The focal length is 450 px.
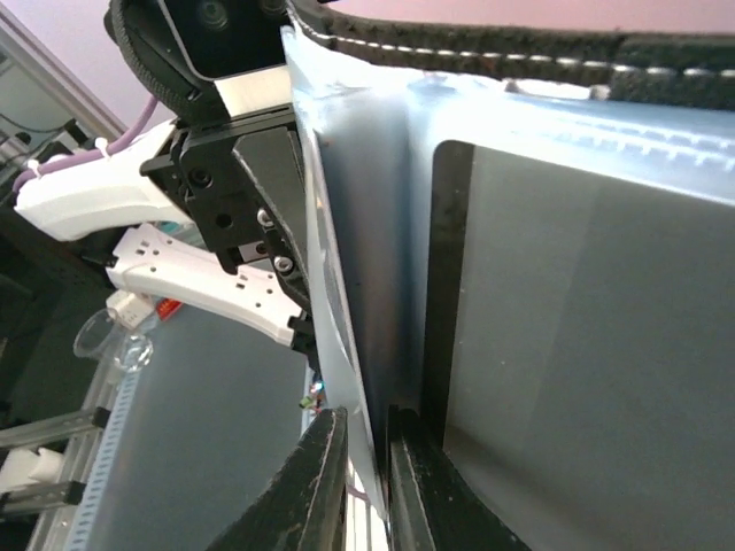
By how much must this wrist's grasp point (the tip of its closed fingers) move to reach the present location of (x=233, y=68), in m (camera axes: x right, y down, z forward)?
(-0.042, -0.098, 0.047)

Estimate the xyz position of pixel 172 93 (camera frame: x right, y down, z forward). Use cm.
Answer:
(-8.4, -7.8, 19.6)

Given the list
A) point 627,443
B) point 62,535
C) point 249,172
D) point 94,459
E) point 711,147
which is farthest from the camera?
point 94,459

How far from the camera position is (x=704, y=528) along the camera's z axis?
64 millimetres

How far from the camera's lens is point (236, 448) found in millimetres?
585

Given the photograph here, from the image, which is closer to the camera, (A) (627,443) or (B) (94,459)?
(A) (627,443)

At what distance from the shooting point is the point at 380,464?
9.6 centimetres

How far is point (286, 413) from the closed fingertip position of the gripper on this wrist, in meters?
0.518

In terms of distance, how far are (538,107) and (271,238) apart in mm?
123

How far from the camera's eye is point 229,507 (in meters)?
0.538

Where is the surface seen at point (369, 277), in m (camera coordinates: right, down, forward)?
(0.001, 0.001, 0.076)

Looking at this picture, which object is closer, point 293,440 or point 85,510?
point 293,440

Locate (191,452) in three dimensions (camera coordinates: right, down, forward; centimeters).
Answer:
(-23.7, 24.7, 61.4)

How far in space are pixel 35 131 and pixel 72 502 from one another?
56.9 cm

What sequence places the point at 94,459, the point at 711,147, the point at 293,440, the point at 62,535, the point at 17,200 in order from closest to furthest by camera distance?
1. the point at 711,147
2. the point at 17,200
3. the point at 293,440
4. the point at 62,535
5. the point at 94,459

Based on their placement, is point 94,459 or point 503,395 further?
point 94,459

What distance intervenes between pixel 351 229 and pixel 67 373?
294.4cm

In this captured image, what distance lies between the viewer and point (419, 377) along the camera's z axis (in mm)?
90

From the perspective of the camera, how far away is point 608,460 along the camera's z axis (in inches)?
2.70

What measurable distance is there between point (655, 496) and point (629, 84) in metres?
0.059

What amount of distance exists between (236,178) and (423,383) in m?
0.106

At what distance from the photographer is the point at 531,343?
0.217 feet

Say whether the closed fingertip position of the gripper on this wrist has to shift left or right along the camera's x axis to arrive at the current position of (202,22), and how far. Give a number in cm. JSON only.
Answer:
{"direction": "left", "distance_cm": 4.8}

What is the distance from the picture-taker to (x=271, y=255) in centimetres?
17.0

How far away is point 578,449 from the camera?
7.1cm

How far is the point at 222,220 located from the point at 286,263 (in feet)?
0.110

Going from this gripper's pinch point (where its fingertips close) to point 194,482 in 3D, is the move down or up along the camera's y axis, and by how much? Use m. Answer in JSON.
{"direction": "down", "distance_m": 0.240}
